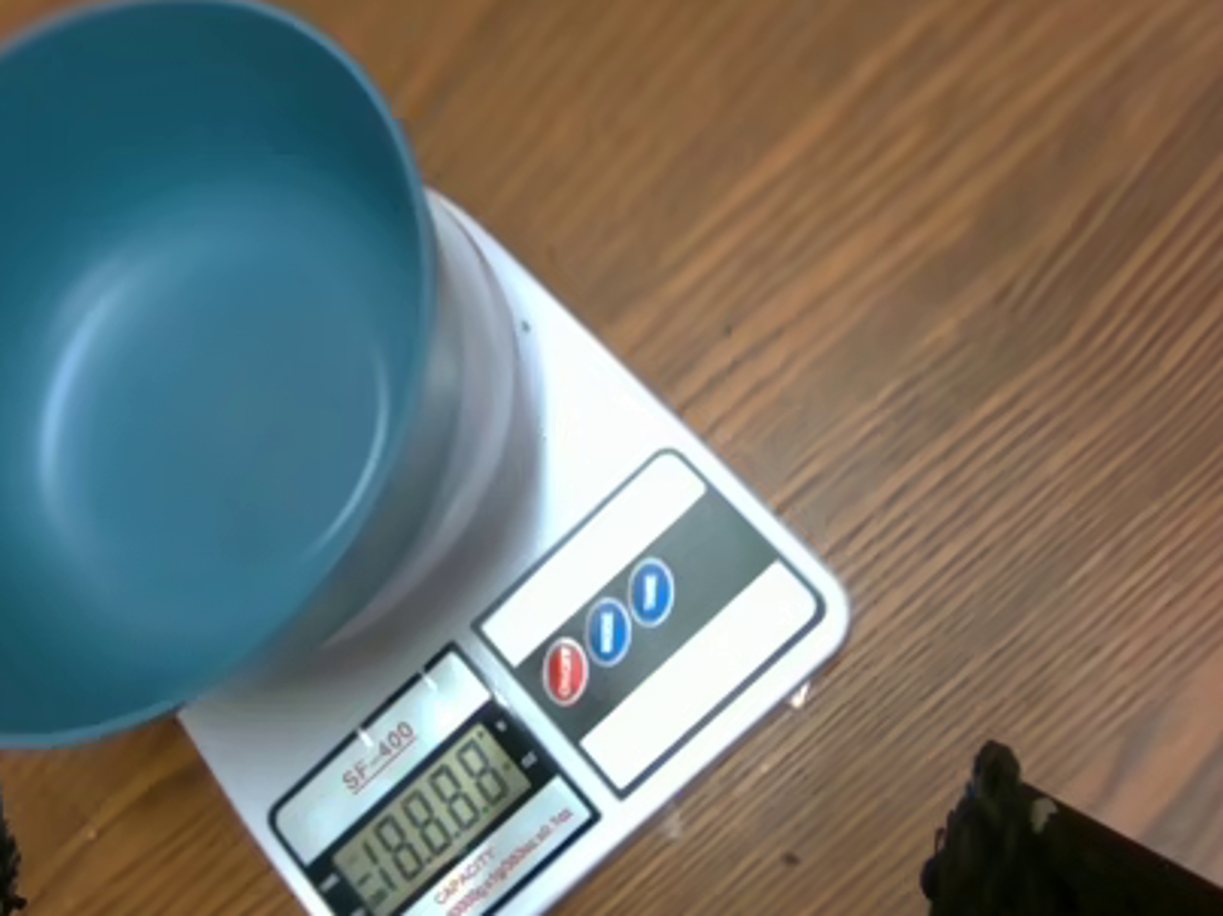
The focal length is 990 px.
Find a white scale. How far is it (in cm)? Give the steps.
Position in the image: (605, 617)
Opposite edges: (241, 815), (657, 399)
Size in the image = sqrt((657 - 241)^2 + (815 - 399)^2) = 588 px
Real size ≈ 15.3 cm
Depth = focal length * real size / size in the image = 990 * 15.3 / 588 = 25.8 cm
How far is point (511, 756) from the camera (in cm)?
24.3
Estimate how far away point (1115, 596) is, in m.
0.227
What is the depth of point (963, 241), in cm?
25.7
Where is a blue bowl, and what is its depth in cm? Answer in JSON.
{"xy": [95, 398], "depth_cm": 27.9}
